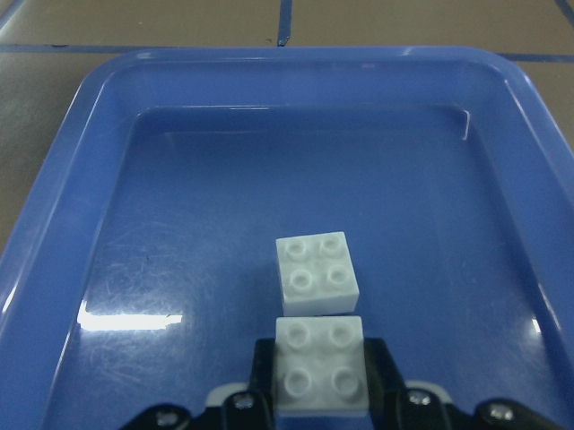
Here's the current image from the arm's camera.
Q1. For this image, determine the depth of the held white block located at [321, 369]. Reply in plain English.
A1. The estimated depth of the held white block located at [321, 369] from the camera is 0.144 metres.

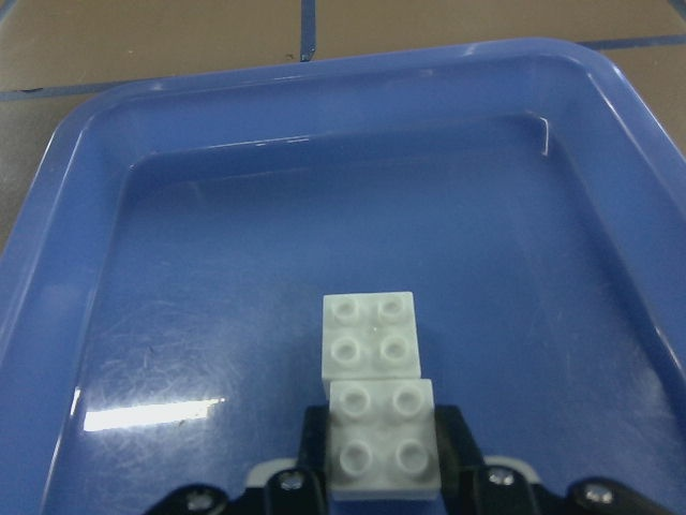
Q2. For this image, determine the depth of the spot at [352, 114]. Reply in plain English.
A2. The estimated depth of the spot at [352, 114] from the camera is 0.256 metres.

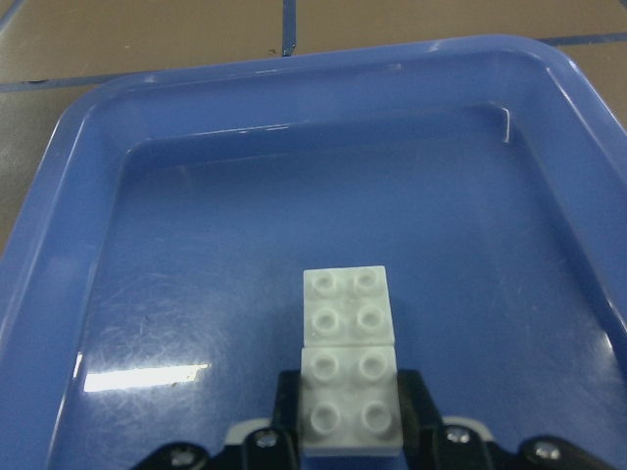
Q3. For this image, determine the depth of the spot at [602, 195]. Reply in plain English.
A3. The estimated depth of the spot at [602, 195] from the camera is 0.188 metres.

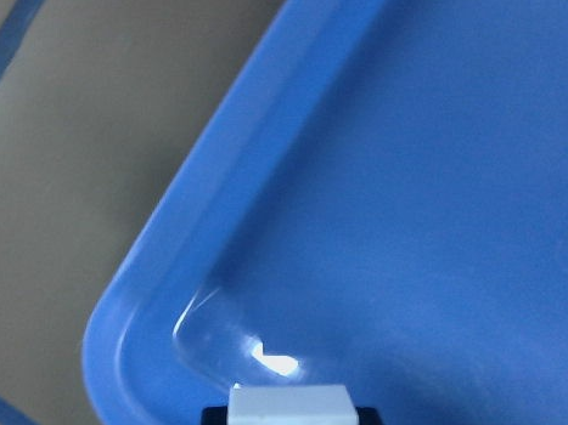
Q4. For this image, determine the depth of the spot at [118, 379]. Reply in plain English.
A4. The estimated depth of the spot at [118, 379] from the camera is 0.185 metres.

